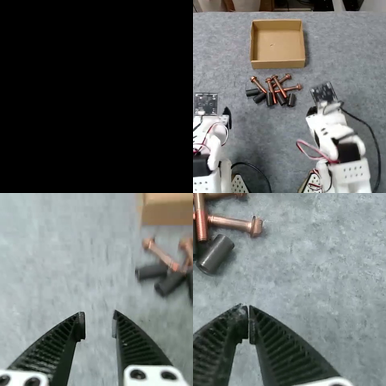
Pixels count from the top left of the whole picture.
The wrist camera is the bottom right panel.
<question>How long is the outlying sleeve at (215, 254) please?</question>
<answer>about 3.5 cm</answer>
<question>depth from camera for the outlying sleeve at (215, 254)</question>
<answer>about 20.3 cm</answer>
<question>Would you mind estimating how wide the outlying sleeve at (215, 254) is?</question>
<answer>about 1.7 cm</answer>
